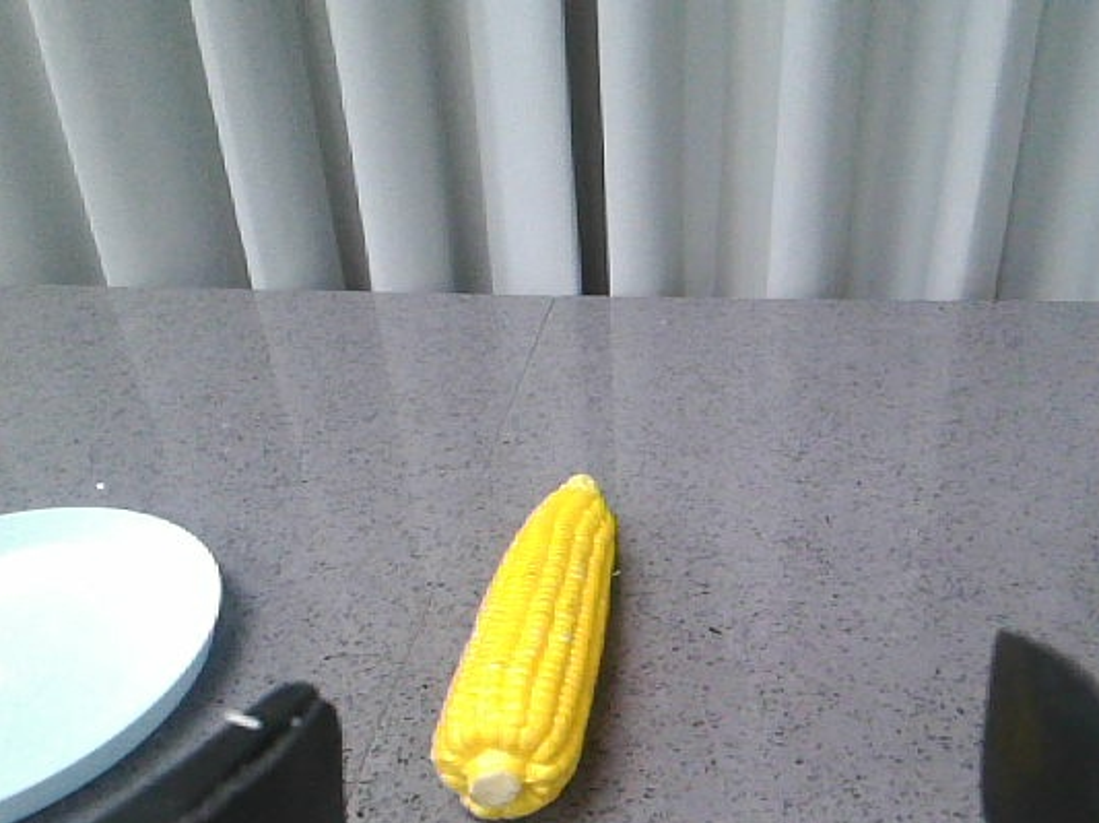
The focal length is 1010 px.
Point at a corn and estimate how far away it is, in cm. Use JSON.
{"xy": [506, 743], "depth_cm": 31.6}
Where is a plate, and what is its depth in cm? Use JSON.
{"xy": [108, 593], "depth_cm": 44.1}
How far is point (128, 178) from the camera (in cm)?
73.1
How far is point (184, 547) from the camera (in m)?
0.442
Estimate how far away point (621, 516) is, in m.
0.495
